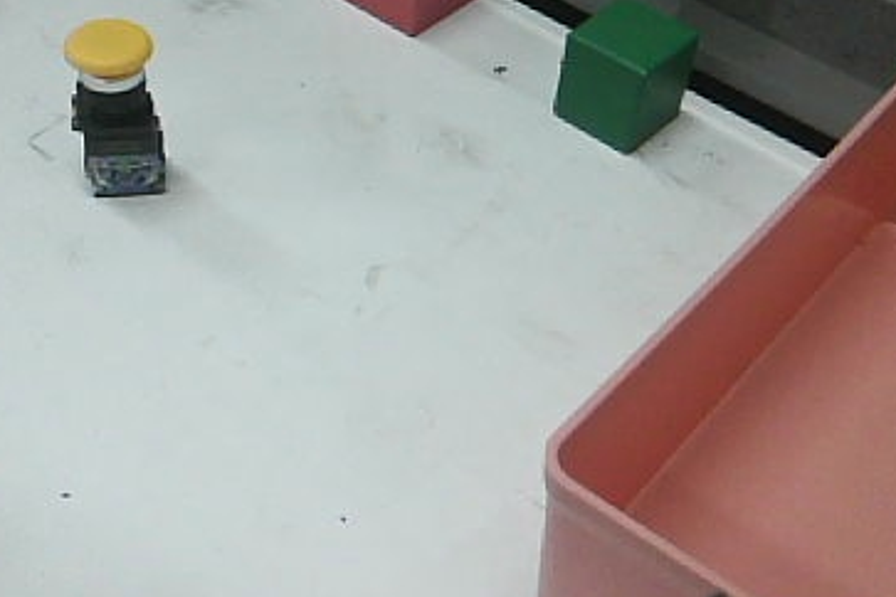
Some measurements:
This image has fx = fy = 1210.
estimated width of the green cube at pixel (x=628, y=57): 6.7cm
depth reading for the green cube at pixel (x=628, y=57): 58.8cm
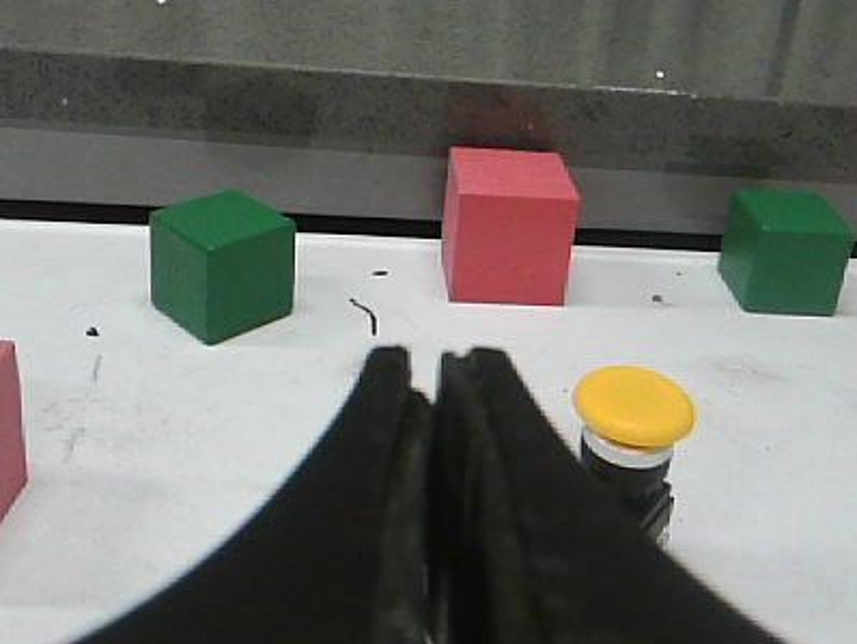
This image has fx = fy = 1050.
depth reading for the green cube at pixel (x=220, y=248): 46.1cm
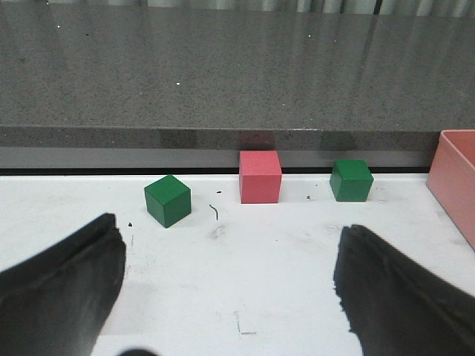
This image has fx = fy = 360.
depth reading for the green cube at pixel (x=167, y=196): 51.2cm
